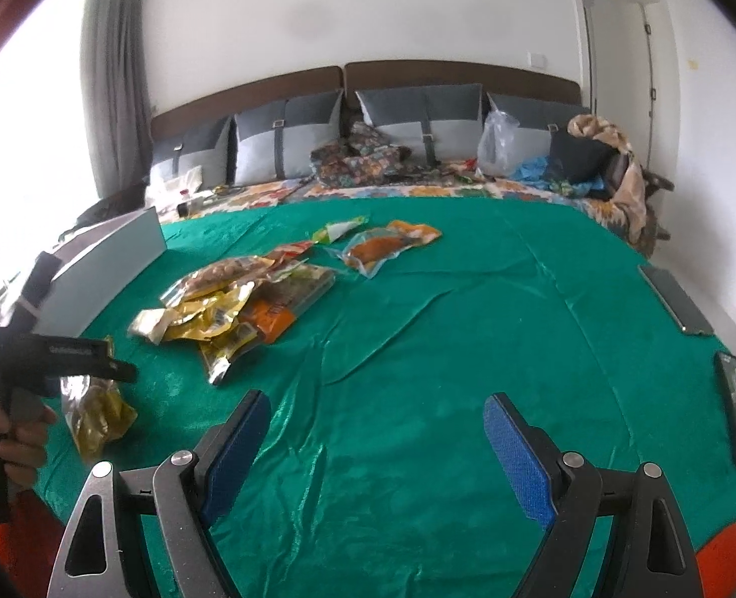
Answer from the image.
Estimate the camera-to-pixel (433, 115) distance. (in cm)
About 118.9 centimetres
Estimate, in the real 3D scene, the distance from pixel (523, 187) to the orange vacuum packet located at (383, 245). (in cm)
About 92.6 centimetres
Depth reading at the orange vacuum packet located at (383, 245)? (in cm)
About 40.8 centimetres
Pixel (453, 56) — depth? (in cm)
About 117.1 centimetres
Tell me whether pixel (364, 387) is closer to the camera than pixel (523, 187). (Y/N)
Y
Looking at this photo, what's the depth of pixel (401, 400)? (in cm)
About 21.5 centimetres
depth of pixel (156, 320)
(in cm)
About 26.7 centimetres
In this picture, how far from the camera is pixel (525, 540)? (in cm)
About 11.6 centimetres
